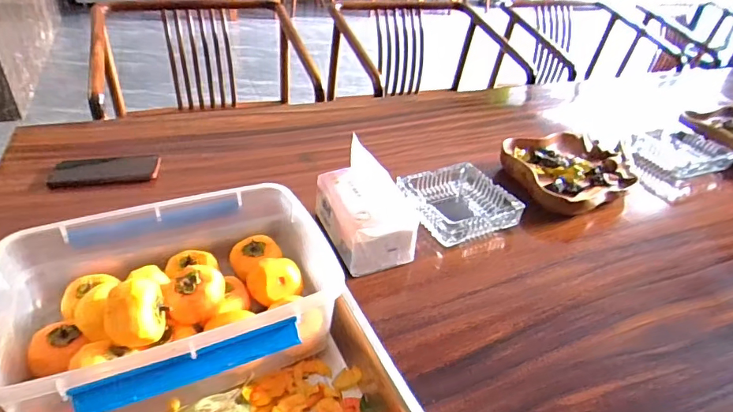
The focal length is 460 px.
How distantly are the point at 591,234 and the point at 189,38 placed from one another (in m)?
1.419

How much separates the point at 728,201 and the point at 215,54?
4.995 feet

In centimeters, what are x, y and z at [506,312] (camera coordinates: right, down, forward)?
(17.8, 13.5, 58.3)

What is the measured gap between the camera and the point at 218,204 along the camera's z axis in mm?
569

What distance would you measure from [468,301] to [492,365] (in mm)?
97

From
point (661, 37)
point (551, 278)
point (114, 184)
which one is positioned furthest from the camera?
point (661, 37)

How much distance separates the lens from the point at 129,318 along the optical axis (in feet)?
1.305

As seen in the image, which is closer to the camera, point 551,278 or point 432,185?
point 551,278

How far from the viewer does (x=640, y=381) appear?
1.703 ft

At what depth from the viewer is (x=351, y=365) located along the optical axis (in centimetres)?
49.0

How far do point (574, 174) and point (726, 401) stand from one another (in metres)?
0.422

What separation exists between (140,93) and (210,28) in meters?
1.186

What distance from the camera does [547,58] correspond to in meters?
1.977

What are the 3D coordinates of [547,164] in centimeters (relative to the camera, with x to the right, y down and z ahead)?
(34.0, -7.8, 86.2)

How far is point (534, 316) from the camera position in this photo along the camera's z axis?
1.929ft

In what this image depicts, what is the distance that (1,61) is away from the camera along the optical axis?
221.5cm

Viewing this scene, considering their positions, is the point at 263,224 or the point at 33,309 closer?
the point at 33,309

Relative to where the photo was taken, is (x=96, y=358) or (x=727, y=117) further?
(x=727, y=117)

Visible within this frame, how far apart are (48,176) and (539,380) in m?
0.777

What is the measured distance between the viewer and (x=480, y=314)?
1.892 ft

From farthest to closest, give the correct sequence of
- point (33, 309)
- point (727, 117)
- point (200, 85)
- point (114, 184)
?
point (200, 85), point (727, 117), point (114, 184), point (33, 309)

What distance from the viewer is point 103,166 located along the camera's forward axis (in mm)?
780

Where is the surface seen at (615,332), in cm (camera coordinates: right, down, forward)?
(29.9, 15.2, 55.4)
